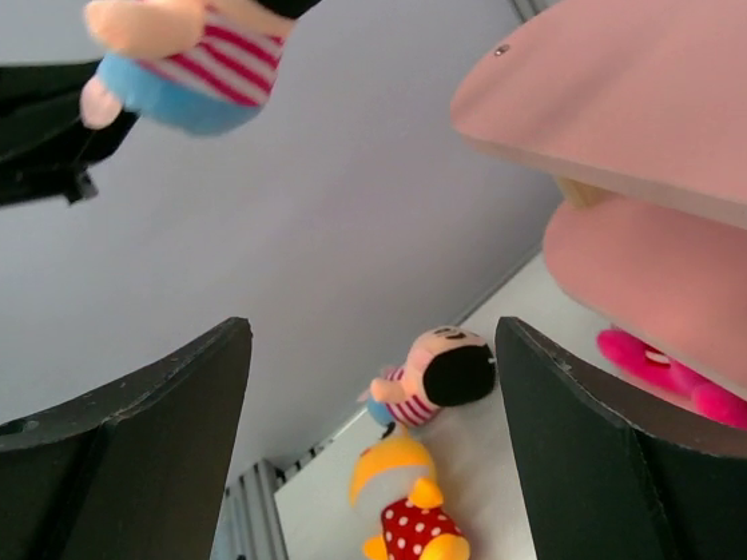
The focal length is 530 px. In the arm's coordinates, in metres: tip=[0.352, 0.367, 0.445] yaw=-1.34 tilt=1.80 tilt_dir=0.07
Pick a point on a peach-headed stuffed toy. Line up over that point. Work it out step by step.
Peach-headed stuffed toy: pixel (214, 11)
Spot straight below the gripper: (481, 451)
Error right in the picture ≈ -0.027 m
Error up in the picture ≈ 0.141 m
Picture right, in the arm's axes = (cos(yaw), sin(yaw)) = (cos(-1.34), sin(-1.34)) = (0.229, -0.973)
Picture up, in the arm's axes = (-sin(yaw), cos(yaw)) = (0.973, 0.229)
Move = error right × picture right + error up × picture up = -0.027 × (0.229, -0.973) + 0.141 × (0.973, 0.229) = (0.131, 0.059) m
Goal = tip + move = (0.352, 0.367) + (0.131, 0.059) = (0.483, 0.426) m
Distance to move = √(0.131² + 0.059²) = 0.144 m
Lined up before the move (within 0.02 m)? 0.144 ≥ 0.02, so no
